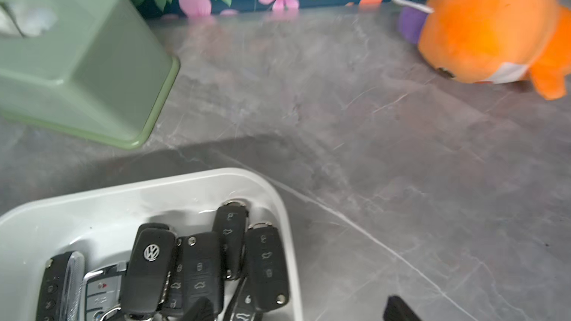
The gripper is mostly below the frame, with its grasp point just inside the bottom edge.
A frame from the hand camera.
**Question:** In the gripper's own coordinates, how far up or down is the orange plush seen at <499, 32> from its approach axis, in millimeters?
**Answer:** For the arm to point straight at the orange plush seen at <499, 32>, its up/down shift in the tool frame is 87 mm up.

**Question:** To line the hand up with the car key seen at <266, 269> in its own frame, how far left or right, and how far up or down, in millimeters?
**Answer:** The sideways and vertical offset from the gripper's axis to the car key seen at <266, 269> is 21 mm to the left and 78 mm down.

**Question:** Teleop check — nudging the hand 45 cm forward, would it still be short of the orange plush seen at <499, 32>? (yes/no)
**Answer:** No

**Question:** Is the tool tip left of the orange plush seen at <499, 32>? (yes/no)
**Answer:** Yes

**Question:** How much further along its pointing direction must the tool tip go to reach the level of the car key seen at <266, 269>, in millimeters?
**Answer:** 91 mm along the approach axis.

